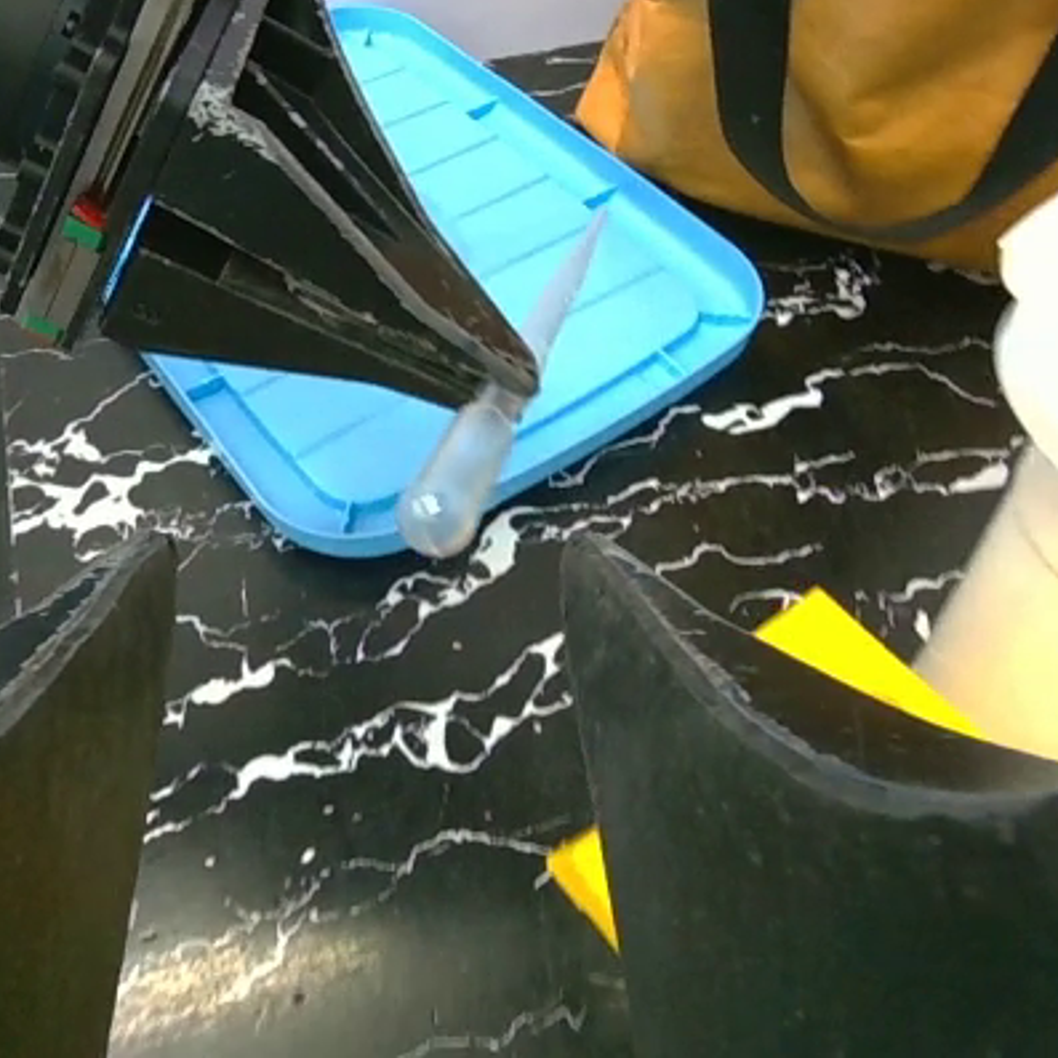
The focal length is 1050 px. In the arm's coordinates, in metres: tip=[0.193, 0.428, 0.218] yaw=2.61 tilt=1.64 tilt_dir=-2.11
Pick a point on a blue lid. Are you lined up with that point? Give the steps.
Blue lid: pixel (513, 179)
Spot straight below the gripper: (413, 989)
Gap right in the image: about 0.059 m
Gap up in the image: about 0.357 m
Image right, in the arm's axes = (cos(yaw), sin(yaw)) = (cos(2.61), sin(2.61)) = (-0.862, 0.507)
Image up, in the arm's axes = (-sin(yaw), cos(yaw)) = (-0.507, -0.862)
Move = gap right * image right + gap up * image up = 0.059 * (-0.862, 0.507) + 0.357 * (-0.507, -0.862) = (-0.232, -0.278) m
Goal = tip + move = (0.193, 0.428) + (-0.232, -0.278) = (-0.039, 0.150) m
Length of the move = sqrt((-0.232)^2 + (-0.278)^2) = 0.362 m
Lined up (within 0.02 m)? 0.362 >= 0.02, so no
